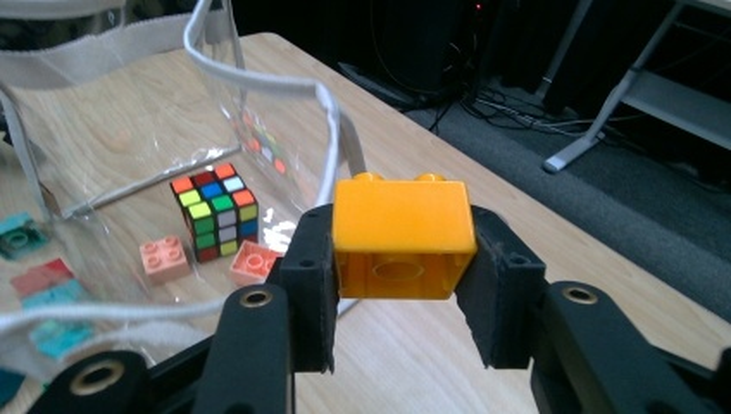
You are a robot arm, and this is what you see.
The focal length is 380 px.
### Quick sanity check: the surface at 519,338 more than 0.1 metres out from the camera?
no

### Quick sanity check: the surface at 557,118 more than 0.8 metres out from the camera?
yes

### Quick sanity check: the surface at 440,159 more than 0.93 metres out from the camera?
no

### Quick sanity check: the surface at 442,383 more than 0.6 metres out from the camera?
no

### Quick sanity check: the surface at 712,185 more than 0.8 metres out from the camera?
yes

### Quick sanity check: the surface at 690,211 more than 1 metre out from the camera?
yes

